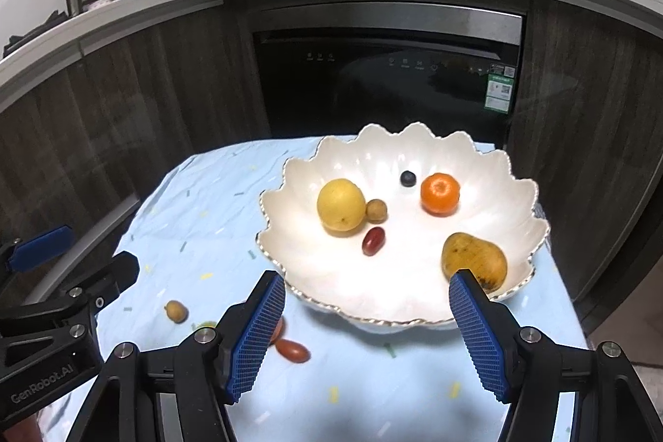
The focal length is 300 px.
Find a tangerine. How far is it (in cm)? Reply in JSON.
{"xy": [439, 194], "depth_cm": 33.4}
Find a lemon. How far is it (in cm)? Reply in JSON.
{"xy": [341, 206], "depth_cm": 30.9}
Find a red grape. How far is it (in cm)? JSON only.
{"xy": [373, 240], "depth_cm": 30.8}
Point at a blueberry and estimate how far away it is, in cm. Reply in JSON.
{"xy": [407, 178], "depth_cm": 39.1}
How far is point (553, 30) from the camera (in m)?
0.35
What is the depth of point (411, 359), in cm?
22.6
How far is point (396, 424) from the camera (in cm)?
18.3
